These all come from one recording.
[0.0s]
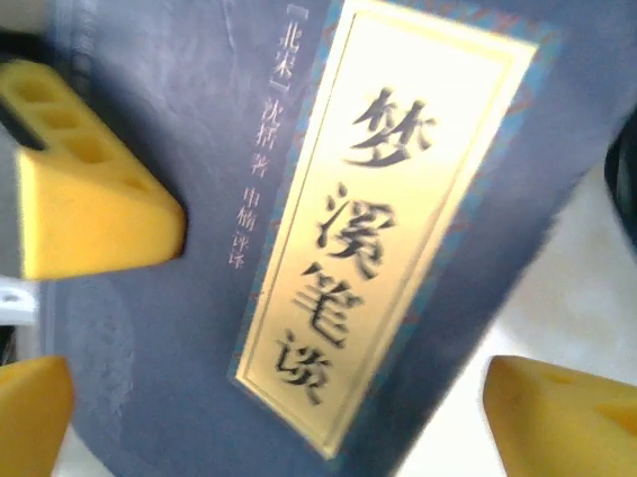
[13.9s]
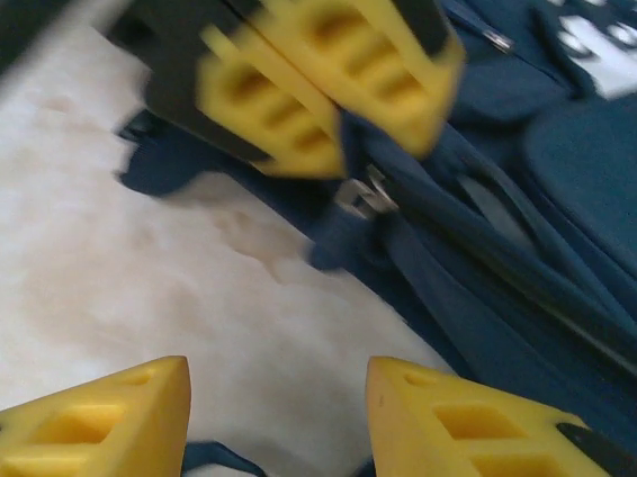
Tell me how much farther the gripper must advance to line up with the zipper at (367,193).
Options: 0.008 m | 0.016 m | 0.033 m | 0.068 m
0.033 m
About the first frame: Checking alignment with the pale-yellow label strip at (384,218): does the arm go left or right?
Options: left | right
right
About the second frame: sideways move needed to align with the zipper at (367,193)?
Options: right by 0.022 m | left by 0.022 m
right by 0.022 m
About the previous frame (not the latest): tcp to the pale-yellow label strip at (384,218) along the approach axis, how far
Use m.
0.005 m
